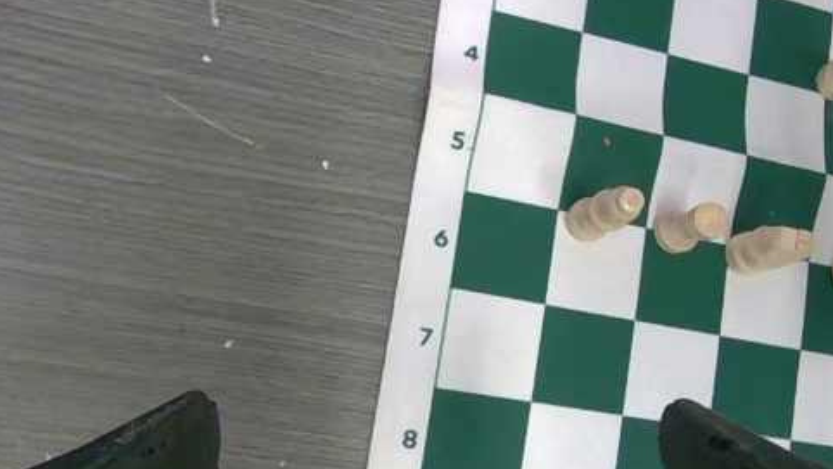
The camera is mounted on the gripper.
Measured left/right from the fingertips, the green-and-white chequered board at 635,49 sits 7.7 centimeters right.
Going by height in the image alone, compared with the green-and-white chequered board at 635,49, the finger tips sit lower.
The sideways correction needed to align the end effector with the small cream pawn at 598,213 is 5.5 centimeters right.
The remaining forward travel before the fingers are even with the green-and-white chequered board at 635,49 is 19.3 centimeters.
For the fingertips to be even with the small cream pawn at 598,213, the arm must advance 11.6 centimeters.
